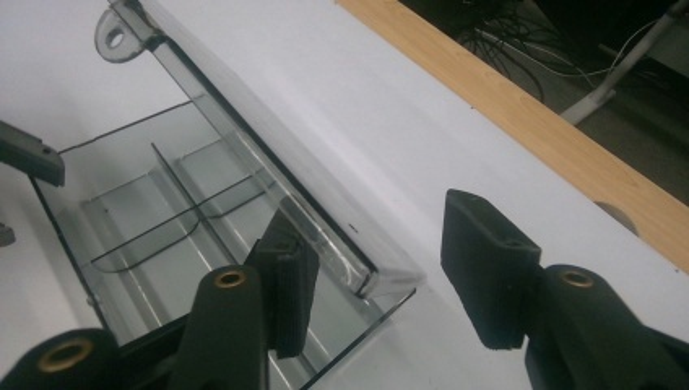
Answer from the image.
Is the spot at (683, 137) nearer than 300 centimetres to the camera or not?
Yep.
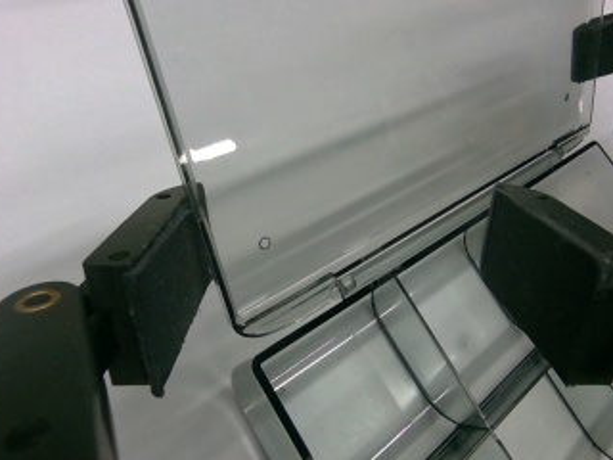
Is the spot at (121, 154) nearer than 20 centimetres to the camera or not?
Yep.
